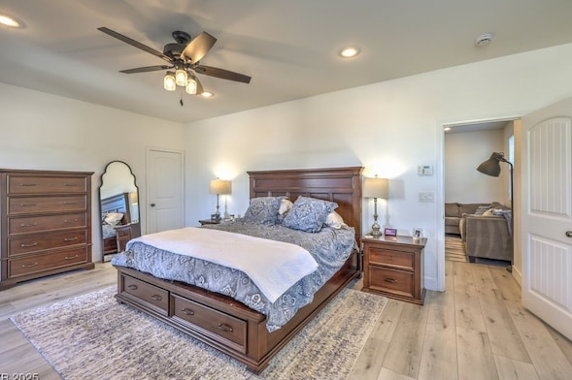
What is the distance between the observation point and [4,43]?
256cm

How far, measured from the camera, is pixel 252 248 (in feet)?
7.57

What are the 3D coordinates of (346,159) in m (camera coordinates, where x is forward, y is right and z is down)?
(3.82, 0.89, -0.45)

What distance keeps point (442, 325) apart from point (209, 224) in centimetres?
360

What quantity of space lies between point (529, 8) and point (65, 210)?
5.73 metres

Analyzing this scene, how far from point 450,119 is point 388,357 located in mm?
2632

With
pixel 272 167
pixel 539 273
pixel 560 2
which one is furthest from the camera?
pixel 272 167

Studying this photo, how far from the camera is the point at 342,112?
382cm

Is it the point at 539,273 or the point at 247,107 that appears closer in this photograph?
the point at 539,273

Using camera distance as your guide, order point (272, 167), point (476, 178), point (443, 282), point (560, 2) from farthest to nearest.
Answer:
point (476, 178)
point (272, 167)
point (443, 282)
point (560, 2)

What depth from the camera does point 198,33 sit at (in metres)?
2.37

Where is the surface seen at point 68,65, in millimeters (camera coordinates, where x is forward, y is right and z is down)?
(3037, -2465, -1420)

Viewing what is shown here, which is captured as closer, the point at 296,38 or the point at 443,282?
the point at 296,38

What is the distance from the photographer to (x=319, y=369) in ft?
6.26

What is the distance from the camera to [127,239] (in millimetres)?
4883

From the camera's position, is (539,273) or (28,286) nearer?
(539,273)

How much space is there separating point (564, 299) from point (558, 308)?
127mm

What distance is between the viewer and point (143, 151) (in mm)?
5184

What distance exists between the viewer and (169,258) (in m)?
2.44

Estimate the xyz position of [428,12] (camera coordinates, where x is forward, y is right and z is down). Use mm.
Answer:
(2022, 1136, -1418)

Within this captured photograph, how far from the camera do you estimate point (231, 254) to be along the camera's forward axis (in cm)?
217

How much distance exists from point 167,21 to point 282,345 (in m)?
2.79

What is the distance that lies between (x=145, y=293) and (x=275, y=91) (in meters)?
3.00
